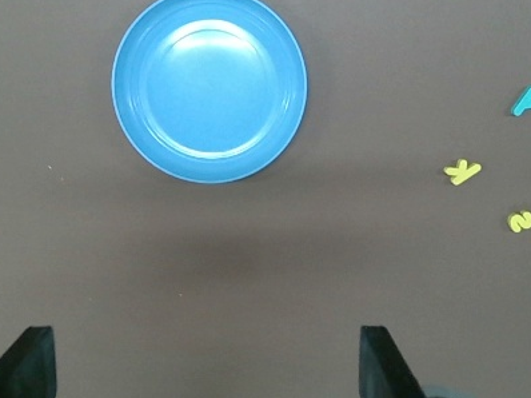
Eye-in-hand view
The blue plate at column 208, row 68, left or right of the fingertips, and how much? The sideways correction needed to align the end effector with the blue plate at column 208, row 68 is 2.4 centimetres left.
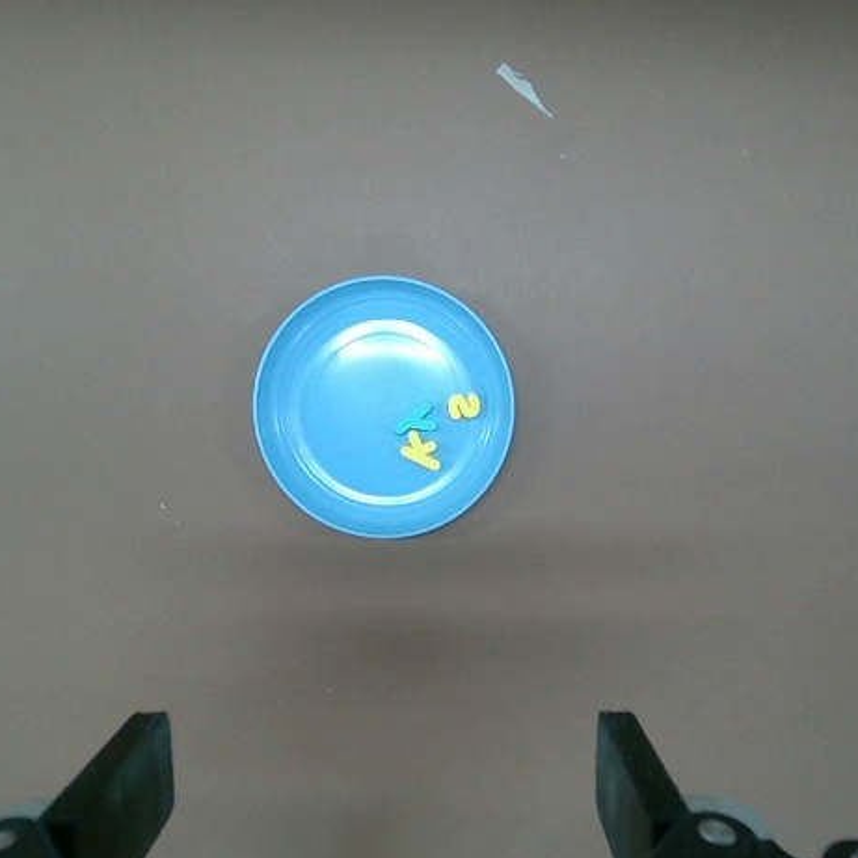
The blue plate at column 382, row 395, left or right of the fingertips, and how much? The sideways correction needed to align the end effector with the blue plate at column 382, row 395 is 2.9 centimetres left.
